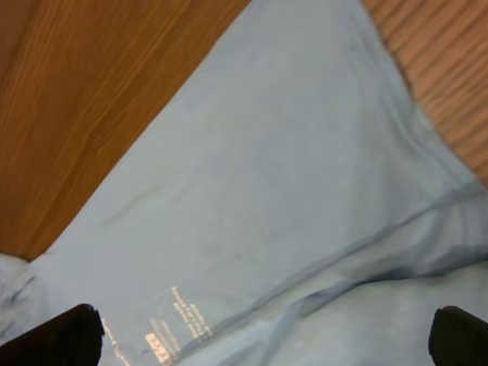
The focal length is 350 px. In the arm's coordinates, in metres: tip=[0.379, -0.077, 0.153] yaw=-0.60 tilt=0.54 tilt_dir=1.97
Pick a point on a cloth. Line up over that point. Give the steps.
Cloth: pixel (289, 197)
Where the gripper would land: (375, 215)
Error right in the image ≈ -0.064 m
Error up in the image ≈ 0.007 m
Image right, in the arm's axes = (cos(yaw), sin(yaw)) = (cos(-0.60), sin(-0.60)) = (0.825, -0.565)
Image up, in the arm's axes = (-sin(yaw), cos(yaw)) = (0.565, 0.825)
Move = error right · image right + error up · image up = -0.064 · (0.825, -0.565) + 0.007 · (0.565, 0.825) = (-0.049, 0.042) m
Goal = tip + move = (0.379, -0.077) + (-0.049, 0.042) = (0.330, -0.035) m
Length of the move = √((-0.049)² + 0.042²) = 0.065 m
Already lined up (within 0.02 m)? 0.065 ≥ 0.02, so no
